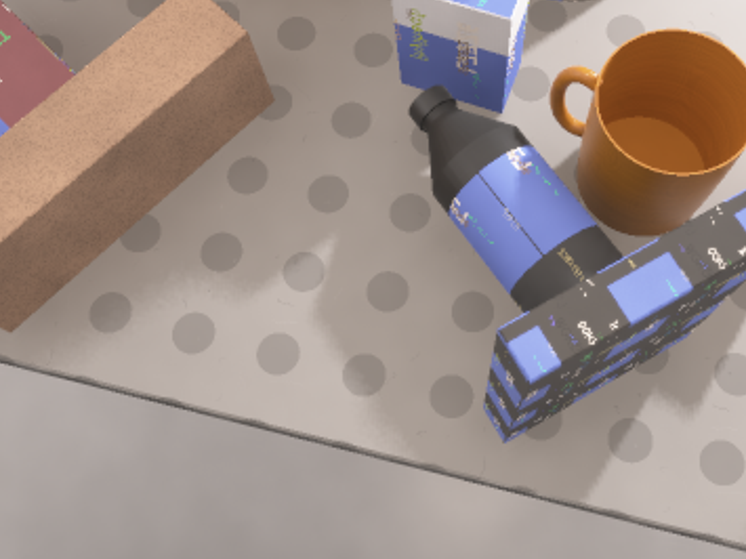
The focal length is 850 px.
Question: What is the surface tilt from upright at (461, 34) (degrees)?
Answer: 0 degrees

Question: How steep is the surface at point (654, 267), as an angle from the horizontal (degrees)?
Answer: 0 degrees

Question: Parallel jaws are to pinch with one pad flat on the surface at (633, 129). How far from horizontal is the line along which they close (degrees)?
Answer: 88 degrees

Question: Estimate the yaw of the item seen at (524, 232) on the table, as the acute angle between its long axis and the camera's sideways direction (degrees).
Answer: 56 degrees

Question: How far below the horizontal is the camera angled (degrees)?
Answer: 71 degrees

